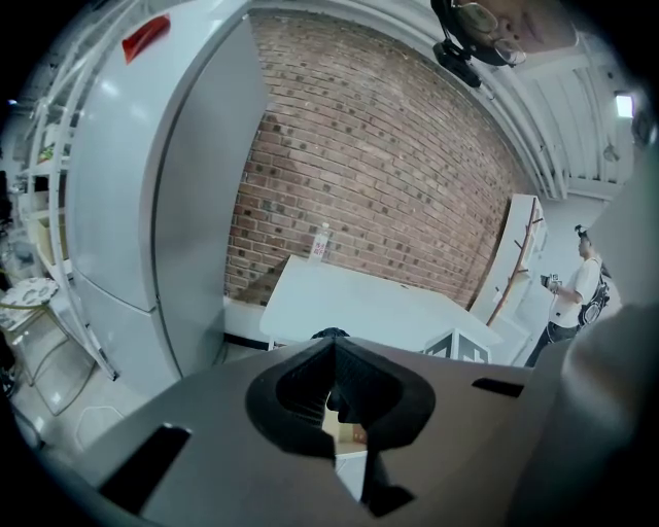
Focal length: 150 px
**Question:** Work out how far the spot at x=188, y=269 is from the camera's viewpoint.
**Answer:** About 16.2 in.

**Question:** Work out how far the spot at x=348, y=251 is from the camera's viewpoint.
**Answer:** About 35.2 in.

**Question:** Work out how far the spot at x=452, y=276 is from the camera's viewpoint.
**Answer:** About 43.3 in.

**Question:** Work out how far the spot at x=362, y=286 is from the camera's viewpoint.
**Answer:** About 28.9 in.

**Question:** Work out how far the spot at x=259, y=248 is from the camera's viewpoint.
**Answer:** About 31.8 in.

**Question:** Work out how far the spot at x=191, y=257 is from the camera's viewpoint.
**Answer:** About 16.3 in.

